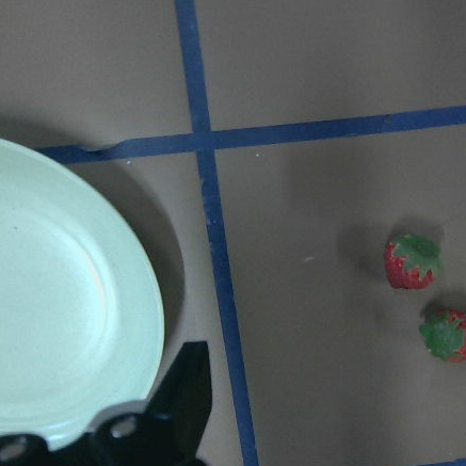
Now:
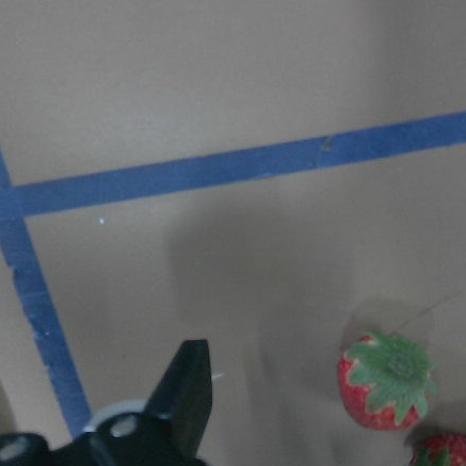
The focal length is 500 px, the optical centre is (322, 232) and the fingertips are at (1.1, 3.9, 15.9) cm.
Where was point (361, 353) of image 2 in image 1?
[401, 240]
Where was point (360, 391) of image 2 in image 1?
[399, 260]
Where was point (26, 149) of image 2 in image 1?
[222, 110]
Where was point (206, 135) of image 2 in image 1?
[321, 109]
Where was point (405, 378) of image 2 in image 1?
[426, 254]
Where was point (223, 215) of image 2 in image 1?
[325, 157]
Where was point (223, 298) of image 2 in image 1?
[320, 207]
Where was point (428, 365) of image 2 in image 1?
[440, 251]
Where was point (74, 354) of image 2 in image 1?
[227, 236]
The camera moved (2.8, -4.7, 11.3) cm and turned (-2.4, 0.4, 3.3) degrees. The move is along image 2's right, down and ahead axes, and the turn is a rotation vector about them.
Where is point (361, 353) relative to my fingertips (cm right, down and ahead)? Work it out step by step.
In image 1: (401, 240)
Lens distortion: small
Corrected for the turn = (401, 240) rotated by (2.4, -0.4, -3.3) degrees = (397, 215)
Shift in y = 215 − 353 = -138 px
Pixels from centre = 215 − 232 = -17 px
Depth = (focal length × move down − pixels from centre × move ahead) ÷ shift = (500 × (-4.7) − (-17) × 11.3) ÷ (-138) = (-2350 − (-192.1)) ÷ (-138) = -2157.9 ÷ (-138) = 15.6 cm
Right of the camera = (x − centre x) × depth ÷ focal length = (361 − 322) × 15.6 ÷ 500 = 1.2 cm
Down from the camera = (y − centre y) × depth ÷ focal length = (353 − 232) × 15.6 ÷ 500 = 3.8 cm
From the fingertips = (right, down, depth) − fingertips = (1.2, 3.8, 15.6) − (1.1, 3.9, 15.9) = (0.1, -0.1, -0.3) cm
If I closed now, would that point be between the fingertips? yes
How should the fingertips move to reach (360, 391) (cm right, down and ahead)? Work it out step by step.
In image 1: (399, 260)
Lens distortion: small
Corrected for the turn = (399, 260) rotated by (2.4, -0.4, -3.3) degrees = (396, 235)
Shift in y = 235 − 391 = -156 px
Pixels from centre = 235 − 232 = 3 px
Depth = (focal length × move down − pixels from centre × move ahead) ÷ shift = (500 × (-4.7) − 3 × 11.3) ÷ (-156) = (-2350 − 33.9) ÷ (-156) = -2383.9 ÷ (-156) = 15.3 cm
Right of the camera = (x − centre x) × depth ÷ focal length = (360 − 322) × 15.3 ÷ 500 = 1.2 cm
Down from the camera = (y − centre y) × depth ÷ focal length = (391 − 232) × 15.3 ÷ 500 = 4.9 cm
From the fingertips = (right, down, depth) − fingertips = (1.2, 4.9, 15.3) − (1.1, 3.9, 15.9) = (0.1, 1.0, -0.6) cm
If I closed now, would that point be between the fingertips? yes
